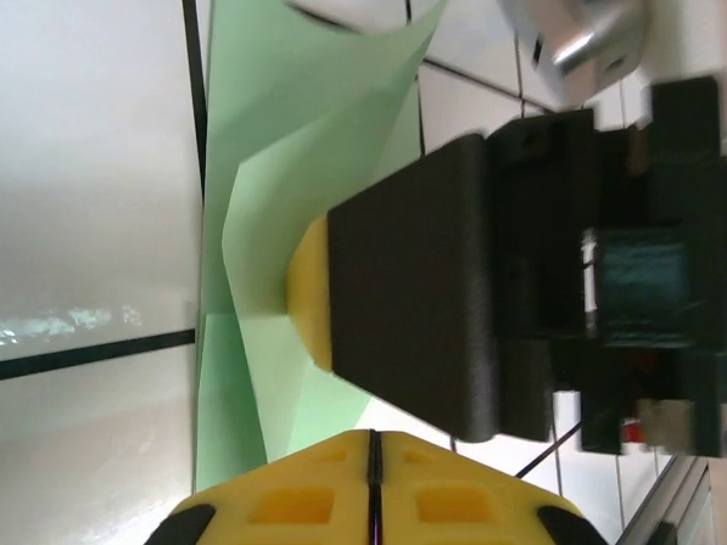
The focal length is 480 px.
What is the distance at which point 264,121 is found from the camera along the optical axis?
0.479ft

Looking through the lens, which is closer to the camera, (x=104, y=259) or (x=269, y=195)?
(x=104, y=259)

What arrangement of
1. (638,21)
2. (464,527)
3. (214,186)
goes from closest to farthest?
(464,527), (638,21), (214,186)

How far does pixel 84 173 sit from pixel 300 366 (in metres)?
0.078

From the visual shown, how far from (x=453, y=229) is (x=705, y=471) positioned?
0.663 m

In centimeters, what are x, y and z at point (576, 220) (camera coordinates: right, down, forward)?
(3.8, -0.9, 8.5)

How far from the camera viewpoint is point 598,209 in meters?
0.084

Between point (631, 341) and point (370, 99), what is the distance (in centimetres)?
13.6

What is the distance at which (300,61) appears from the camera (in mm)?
158

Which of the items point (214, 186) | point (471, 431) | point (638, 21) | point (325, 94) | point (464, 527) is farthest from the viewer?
point (325, 94)

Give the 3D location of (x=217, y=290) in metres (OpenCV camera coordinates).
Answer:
(-0.040, 0.005, 0.131)

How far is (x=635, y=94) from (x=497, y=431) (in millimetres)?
466

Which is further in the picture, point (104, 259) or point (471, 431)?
point (104, 259)

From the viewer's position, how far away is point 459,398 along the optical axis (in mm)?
89

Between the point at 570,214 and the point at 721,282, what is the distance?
1.02 inches

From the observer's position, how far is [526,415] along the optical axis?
9.0 centimetres

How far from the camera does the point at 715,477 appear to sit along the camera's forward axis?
22.70 inches

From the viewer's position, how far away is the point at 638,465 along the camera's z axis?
382 millimetres

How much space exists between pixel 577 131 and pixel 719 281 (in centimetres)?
3.4

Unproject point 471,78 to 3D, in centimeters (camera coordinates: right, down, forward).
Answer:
(5.3, -9.5, 23.6)

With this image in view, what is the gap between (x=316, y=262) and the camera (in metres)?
0.111

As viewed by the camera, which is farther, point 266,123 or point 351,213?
point 266,123

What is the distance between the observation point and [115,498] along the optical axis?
109 mm
